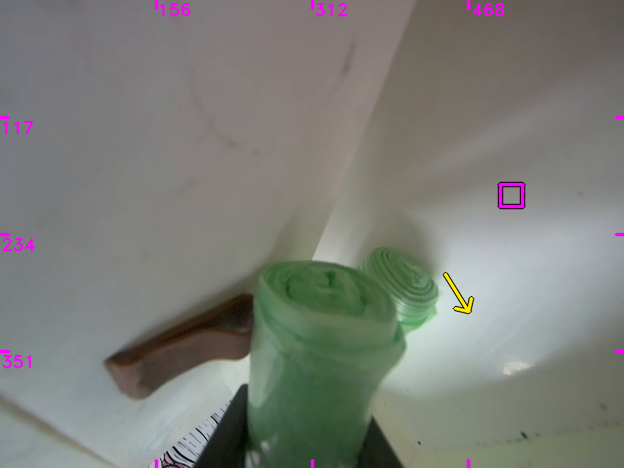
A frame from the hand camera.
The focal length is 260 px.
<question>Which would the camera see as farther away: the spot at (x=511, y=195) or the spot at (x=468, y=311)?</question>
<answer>spot at (x=468, y=311)</answer>
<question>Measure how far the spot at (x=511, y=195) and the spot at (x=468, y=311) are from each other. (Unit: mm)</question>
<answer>57</answer>
